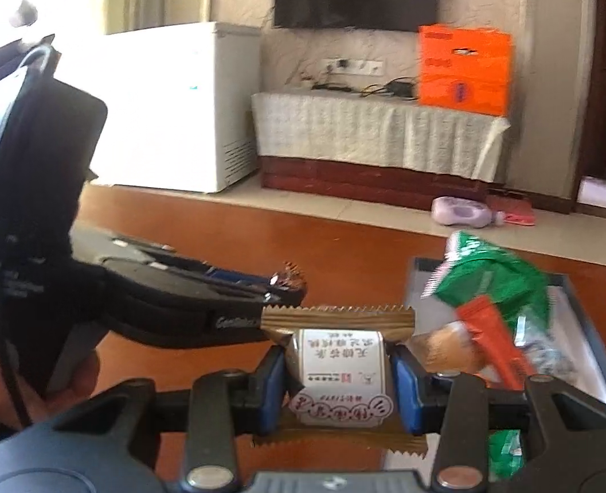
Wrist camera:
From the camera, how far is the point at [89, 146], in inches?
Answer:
Maybe 4.9 inches.
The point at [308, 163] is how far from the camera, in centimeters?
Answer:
It's about 219.2 centimeters away.
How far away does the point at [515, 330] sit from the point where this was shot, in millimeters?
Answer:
321 millimeters.
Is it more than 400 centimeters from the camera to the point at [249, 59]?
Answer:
no
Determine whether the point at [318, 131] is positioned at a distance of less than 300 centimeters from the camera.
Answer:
yes
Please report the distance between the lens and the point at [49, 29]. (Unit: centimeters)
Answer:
About 185.2 centimeters from the camera.
